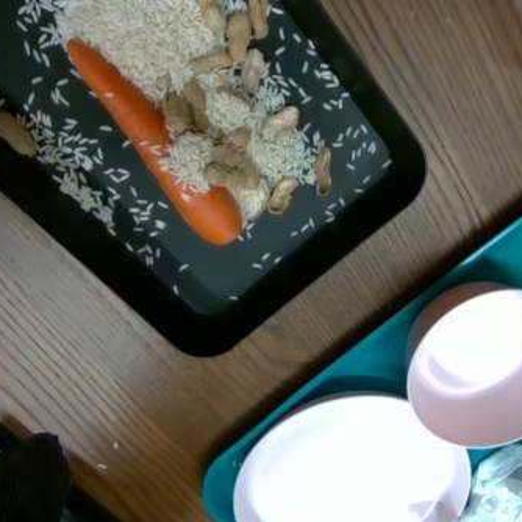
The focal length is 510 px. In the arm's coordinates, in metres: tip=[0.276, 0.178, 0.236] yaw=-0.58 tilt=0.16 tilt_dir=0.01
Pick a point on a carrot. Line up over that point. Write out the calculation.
Carrot: pixel (208, 210)
Spot straight below the gripper: (257, 201)
Gap right in the picture ≈ -0.029 m
Gap up in the picture ≈ 0.000 m
Picture right, in the arm's axes = (cos(yaw), sin(yaw)) = (cos(-0.58), sin(-0.58)) = (0.836, -0.548)
Picture up, in the arm's axes = (-sin(yaw), cos(yaw)) = (0.548, 0.836)
Move = gap right * picture right + gap up * picture up = -0.029 * (0.836, -0.548) + 0.000 * (0.548, 0.836) = (-0.024, 0.016) m
Target = tip + move = (0.276, 0.178) + (-0.024, 0.016) = (0.252, 0.194) m
Length of the move = sqrt((-0.024)^2 + 0.016^2) = 0.029 m
Lined up to begin with (within 0.02 m)? 0.029 >= 0.02, so no
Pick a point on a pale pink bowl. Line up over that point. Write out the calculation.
Pale pink bowl: pixel (493, 336)
Spot straight below the gripper: (257, 201)
Gap right in the picture ≈ 0.164 m
Gap up in the picture ≈ -0.099 m
Picture right, in the arm's axes = (cos(yaw), sin(yaw)) = (cos(-0.58), sin(-0.58)) = (0.836, -0.548)
Picture up, in the arm's axes = (-sin(yaw), cos(yaw)) = (0.548, 0.836)
Move = gap right * picture right + gap up * picture up = 0.164 * (0.836, -0.548) + (-0.099) * (0.548, 0.836) = (0.083, -0.173) m
Target = tip + move = (0.276, 0.178) + (0.083, -0.173) = (0.359, 0.005) m
Length of the move = sqrt(0.083^2 + (-0.173)^2) = 0.192 m
Lined up to begin with (within 0.02 m)? 0.192 >= 0.02, so no
